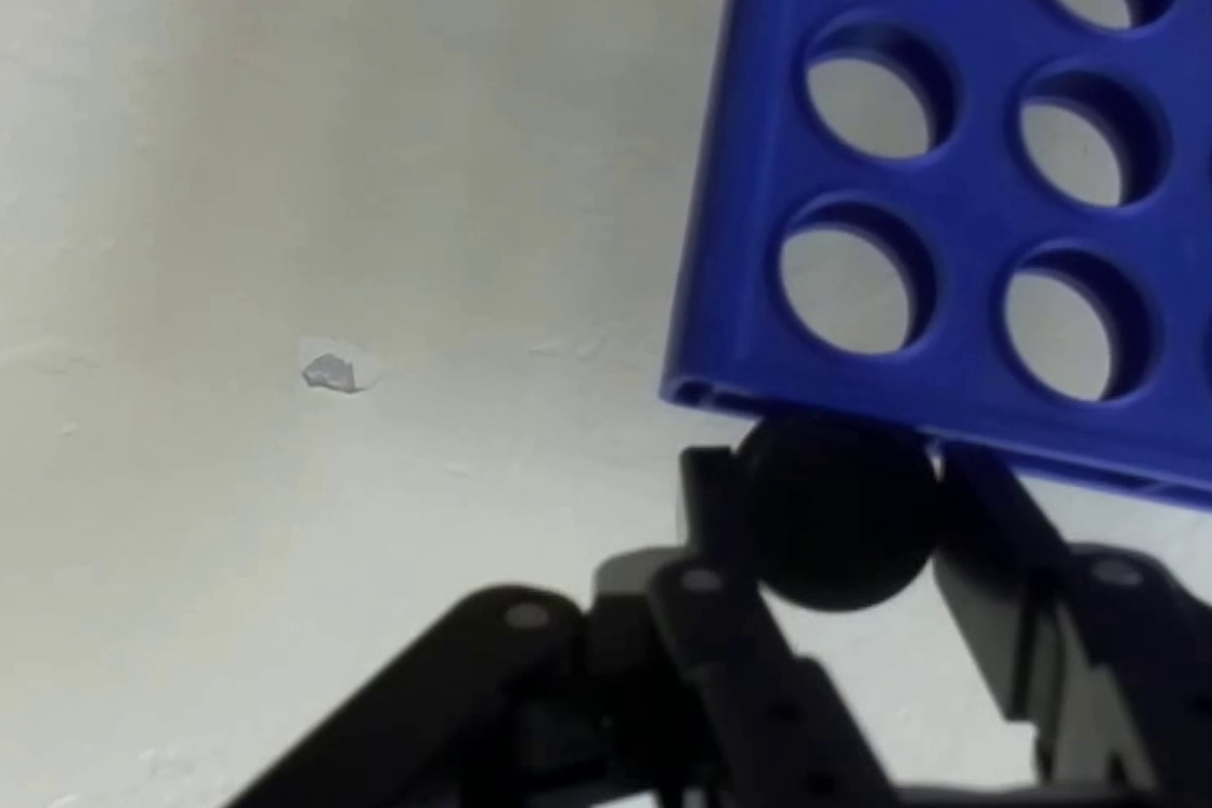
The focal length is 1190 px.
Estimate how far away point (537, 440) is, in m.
0.30
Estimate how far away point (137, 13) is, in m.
0.30
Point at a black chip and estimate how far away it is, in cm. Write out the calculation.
Pixel: (834, 528)
Endpoints: (837, 421), (837, 612)
Size in pixels = 612 - 421 = 191 px
True size: about 2.7 cm
Distance = focal length * true size / size in pixels = 1190 * 2.7 / 191 = 16.8 cm
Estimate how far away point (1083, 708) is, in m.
0.11
